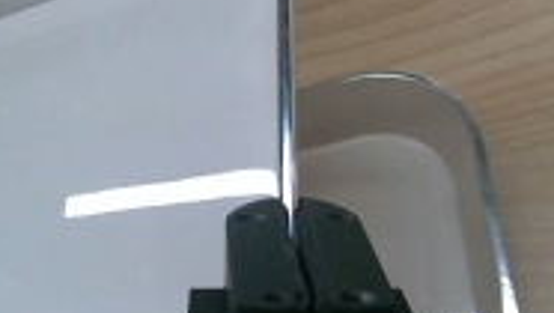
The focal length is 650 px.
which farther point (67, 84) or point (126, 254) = point (67, 84)
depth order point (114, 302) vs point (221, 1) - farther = point (221, 1)
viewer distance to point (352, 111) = 19.0 cm
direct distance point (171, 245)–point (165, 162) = 2.3 cm
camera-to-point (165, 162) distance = 15.0 cm
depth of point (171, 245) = 13.5 cm
